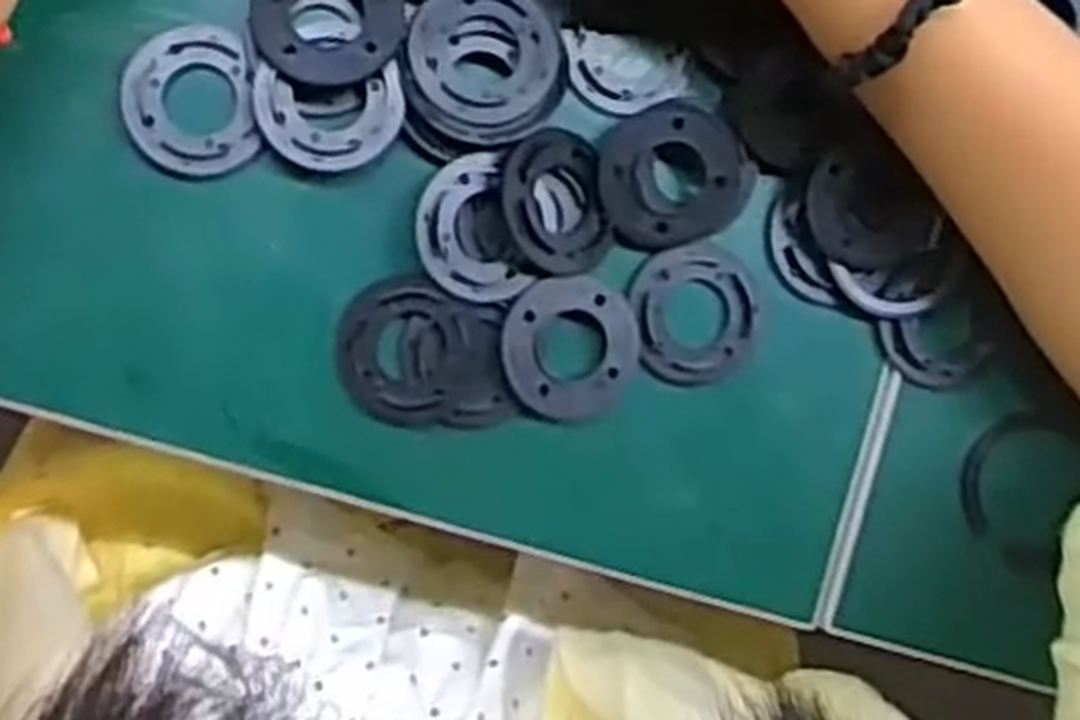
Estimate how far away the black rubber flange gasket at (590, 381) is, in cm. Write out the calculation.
Edge pixels: (570, 276), (570, 423)
Actual size ≈ 4.6 cm
Size in pixels = 423 - 276 = 147 px
Focal length ≈ 1330 px
Depth = focal length · actual size / size in pixels = 1330 · 4.6 / 147 = 41.6 cm
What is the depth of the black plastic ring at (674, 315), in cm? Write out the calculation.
Edge pixels: (692, 244), (692, 386)
Actual size ≈ 4.5 cm
Size in pixels = 386 - 244 = 142 px
Depth = focal length · actual size / size in pixels = 1330 · 4.5 / 142 = 42.1 cm
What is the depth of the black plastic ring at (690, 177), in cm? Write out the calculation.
Edge pixels: (596, 176), (756, 176)
Actual size ≈ 5.0 cm
Size in pixels = 756 - 596 = 160 px
Depth = focal length · actual size / size in pixels = 1330 · 5.0 / 160 = 41.6 cm
